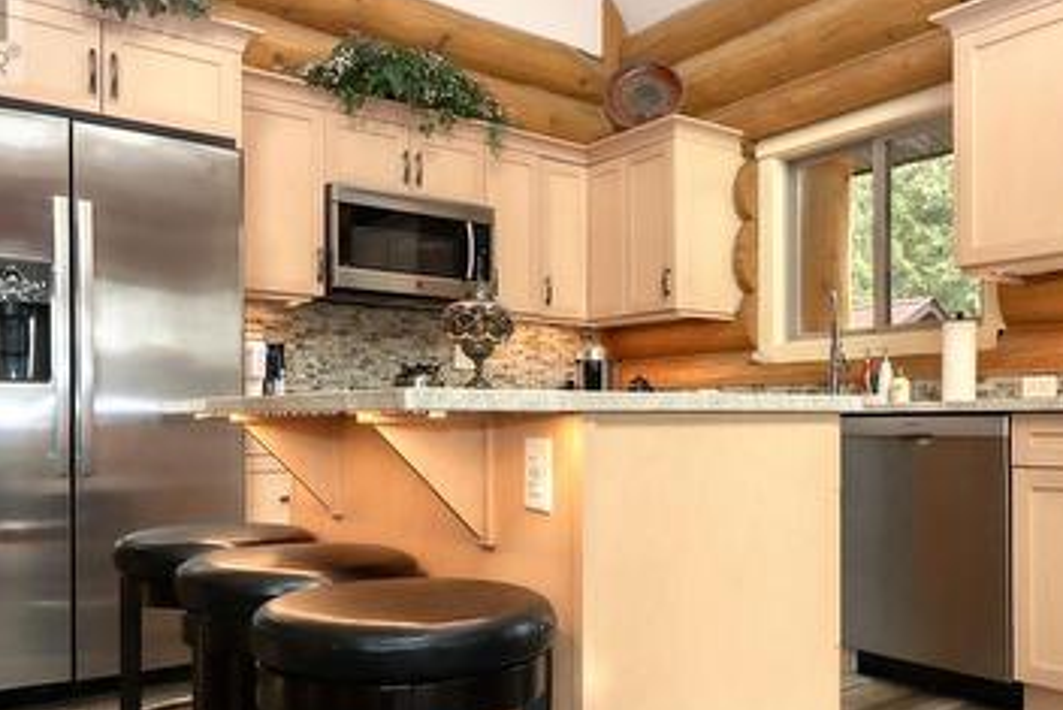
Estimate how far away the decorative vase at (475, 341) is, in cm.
162.7
